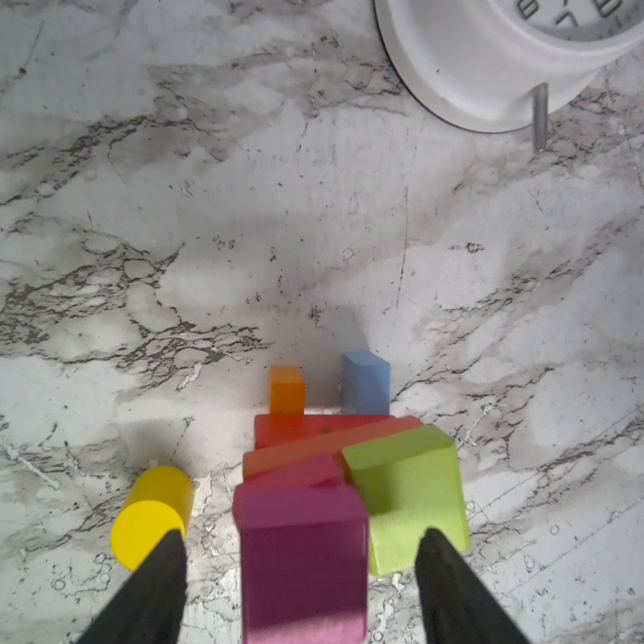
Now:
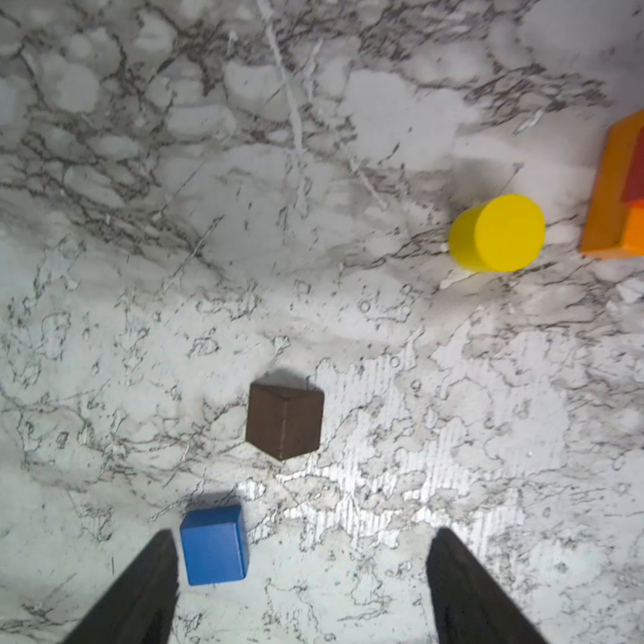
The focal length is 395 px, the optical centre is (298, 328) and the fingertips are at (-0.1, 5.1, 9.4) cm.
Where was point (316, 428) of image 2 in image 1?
out of view
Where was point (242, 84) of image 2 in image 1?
out of view
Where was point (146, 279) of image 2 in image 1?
out of view
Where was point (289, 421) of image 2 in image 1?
out of view
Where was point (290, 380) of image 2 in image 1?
out of view
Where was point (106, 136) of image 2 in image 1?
out of view
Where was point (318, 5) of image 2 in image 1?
out of view
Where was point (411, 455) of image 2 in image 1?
out of view
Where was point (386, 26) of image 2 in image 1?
[14, 311]
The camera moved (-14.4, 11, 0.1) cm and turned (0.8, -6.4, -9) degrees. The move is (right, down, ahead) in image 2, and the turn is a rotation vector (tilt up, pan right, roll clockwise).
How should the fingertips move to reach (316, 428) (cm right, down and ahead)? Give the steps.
Match in image 1: out of view, so can't triangulate
Estimated depth ≈ 20.2 cm
Right of the camera ≈ 0.9 cm
Down from the camera ≈ 4.8 cm
From the fingertips = (right, down, depth) - fingertips = (0.9, 4.8, 20.2) - (-0.1, 5.1, 9.4) = (1.0, -0.3, 10.8) cm
Between the fingers? no
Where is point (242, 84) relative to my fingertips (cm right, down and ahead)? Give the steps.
Match in image 1: out of view, so can't triangulate
Estimated depth ≈ 18.9 cm
Right of the camera ≈ -2.7 cm
Down from the camera ≈ -11.0 cm
From the fingertips = (right, down, depth) - fingertips = (-2.7, -11.0, 18.9) - (-0.1, 5.1, 9.4) = (-2.6, -16.1, 9.5) cm
Between the fingers? no
